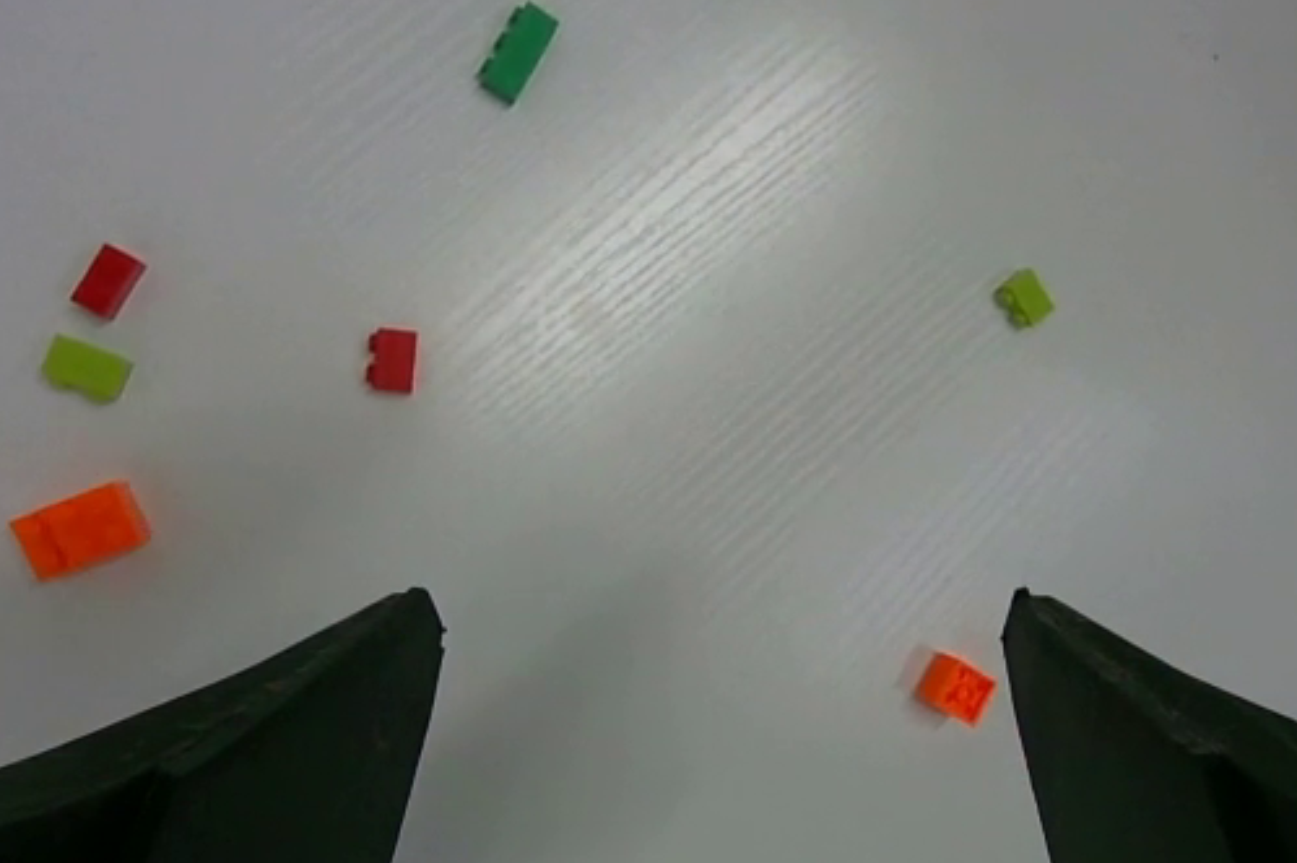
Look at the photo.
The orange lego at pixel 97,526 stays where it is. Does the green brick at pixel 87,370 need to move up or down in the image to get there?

down

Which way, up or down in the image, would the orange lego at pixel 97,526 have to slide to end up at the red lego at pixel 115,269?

up

